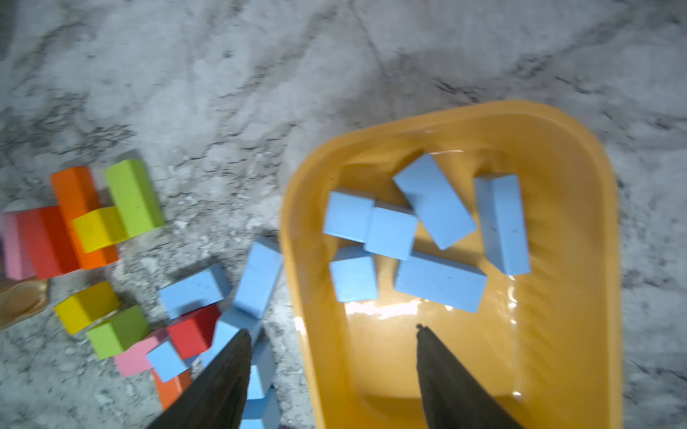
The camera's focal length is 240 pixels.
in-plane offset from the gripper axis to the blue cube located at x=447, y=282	8.0cm right, 3.4cm down
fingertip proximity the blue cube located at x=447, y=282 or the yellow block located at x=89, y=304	The blue cube
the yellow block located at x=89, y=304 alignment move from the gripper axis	23.4cm left, 9.0cm down
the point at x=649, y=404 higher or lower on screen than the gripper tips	Lower
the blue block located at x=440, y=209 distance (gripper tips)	11.4cm
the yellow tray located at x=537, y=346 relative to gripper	14.3cm right, 7.0cm down, 5.0cm forward
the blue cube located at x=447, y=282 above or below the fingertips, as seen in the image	Above
